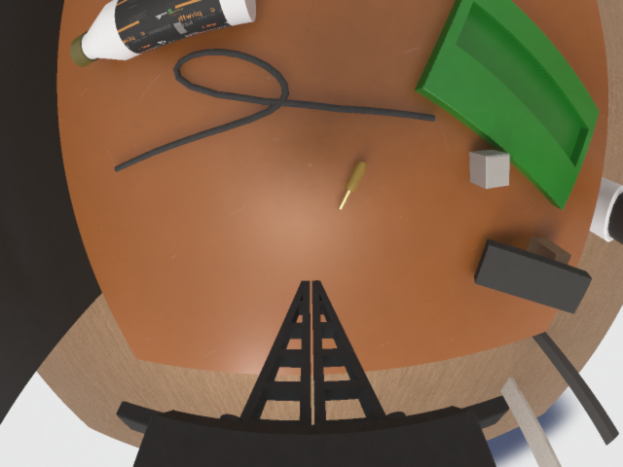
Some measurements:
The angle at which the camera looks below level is 66 degrees.
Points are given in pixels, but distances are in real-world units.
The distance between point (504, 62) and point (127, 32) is 299 mm.
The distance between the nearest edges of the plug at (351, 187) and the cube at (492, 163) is 95 mm.
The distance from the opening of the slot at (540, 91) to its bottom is 13 mm.
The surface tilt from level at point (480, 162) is 90 degrees.
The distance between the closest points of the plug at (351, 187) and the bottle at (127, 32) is 131 mm.
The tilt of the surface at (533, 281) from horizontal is 32 degrees.
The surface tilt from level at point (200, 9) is 46 degrees.
